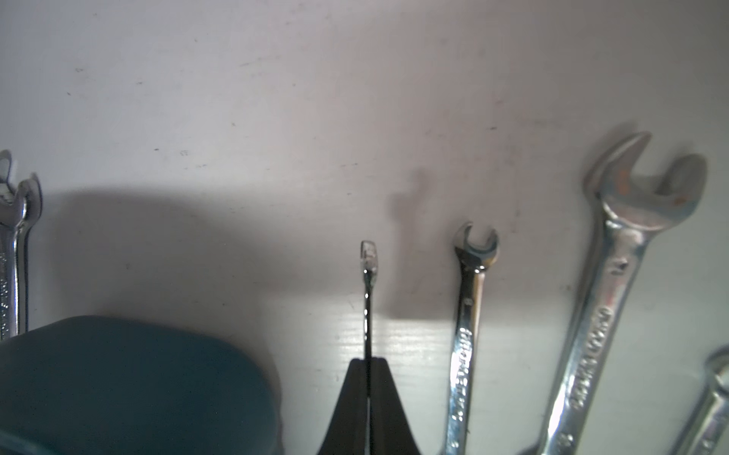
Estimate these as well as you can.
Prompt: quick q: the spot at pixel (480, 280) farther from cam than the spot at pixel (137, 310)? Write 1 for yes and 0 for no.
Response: 0

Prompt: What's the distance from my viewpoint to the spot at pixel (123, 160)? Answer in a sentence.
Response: I'd estimate 0.121 m.

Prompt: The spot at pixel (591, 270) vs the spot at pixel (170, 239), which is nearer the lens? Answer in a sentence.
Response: The spot at pixel (591, 270) is the nearer one.

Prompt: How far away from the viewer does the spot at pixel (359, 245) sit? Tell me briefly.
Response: 0.110 m, roughly.

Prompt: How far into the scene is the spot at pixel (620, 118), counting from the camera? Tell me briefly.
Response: Close to 0.085 m.

